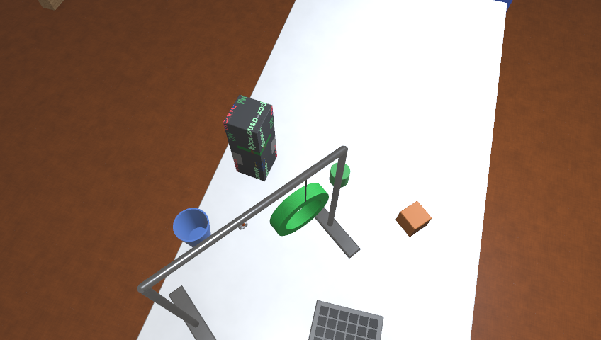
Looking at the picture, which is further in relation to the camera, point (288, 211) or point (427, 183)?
point (427, 183)

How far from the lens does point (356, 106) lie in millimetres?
1031

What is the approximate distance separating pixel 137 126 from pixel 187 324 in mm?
1407

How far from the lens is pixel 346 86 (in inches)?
41.81

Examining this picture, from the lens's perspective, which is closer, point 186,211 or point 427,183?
point 186,211

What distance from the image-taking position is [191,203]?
1772 millimetres

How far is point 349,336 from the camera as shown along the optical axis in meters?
0.76

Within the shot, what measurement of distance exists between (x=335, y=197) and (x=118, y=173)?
1.41 metres

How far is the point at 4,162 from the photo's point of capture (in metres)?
1.86

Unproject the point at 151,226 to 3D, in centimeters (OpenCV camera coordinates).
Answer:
(-62.3, 23.5, 172.3)

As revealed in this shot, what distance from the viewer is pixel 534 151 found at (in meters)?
1.90

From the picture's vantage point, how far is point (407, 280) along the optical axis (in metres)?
0.82

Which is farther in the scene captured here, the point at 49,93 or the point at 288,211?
the point at 49,93

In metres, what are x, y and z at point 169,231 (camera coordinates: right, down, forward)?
(-0.542, 0.257, 1.711)

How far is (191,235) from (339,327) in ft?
1.16

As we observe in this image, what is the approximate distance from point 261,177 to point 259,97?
23.8 centimetres

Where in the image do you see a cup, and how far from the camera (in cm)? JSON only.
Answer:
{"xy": [192, 226], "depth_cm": 86.0}

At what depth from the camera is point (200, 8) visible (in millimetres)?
2350
